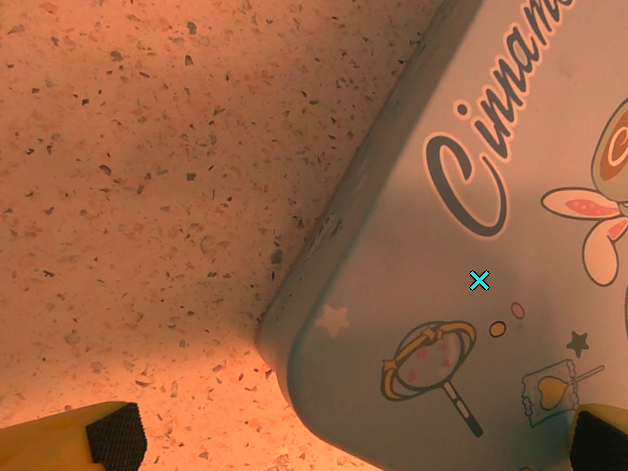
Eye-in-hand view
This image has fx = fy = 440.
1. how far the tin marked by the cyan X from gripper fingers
4.1cm
